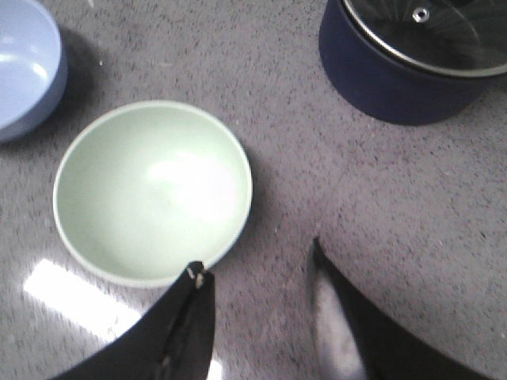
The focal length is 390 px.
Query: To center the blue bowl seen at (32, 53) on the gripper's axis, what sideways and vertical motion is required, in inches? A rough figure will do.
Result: You'd move 7 in left and 2 in up.
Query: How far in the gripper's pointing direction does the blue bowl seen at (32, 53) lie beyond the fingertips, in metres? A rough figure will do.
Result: Approximately 0.26 m.
